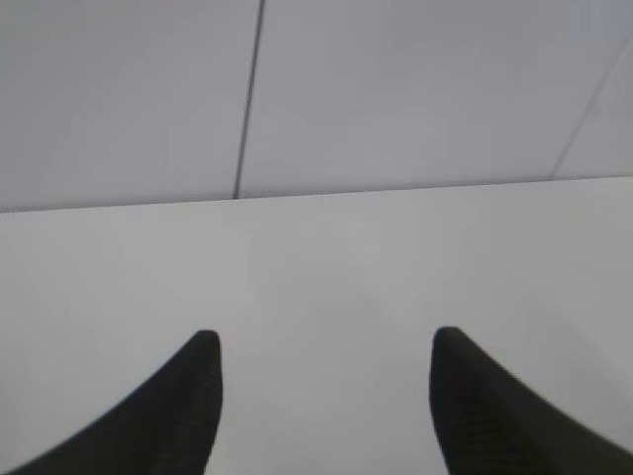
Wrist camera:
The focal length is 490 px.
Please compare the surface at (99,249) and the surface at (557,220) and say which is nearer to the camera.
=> The surface at (99,249)
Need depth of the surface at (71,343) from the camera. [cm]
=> 30.6 centimetres
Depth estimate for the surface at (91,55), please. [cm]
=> 35.9 centimetres
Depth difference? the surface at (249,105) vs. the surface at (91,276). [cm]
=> 6.6 centimetres
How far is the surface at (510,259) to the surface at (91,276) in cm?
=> 34.7 centimetres
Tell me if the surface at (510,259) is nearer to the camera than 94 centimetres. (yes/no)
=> Yes
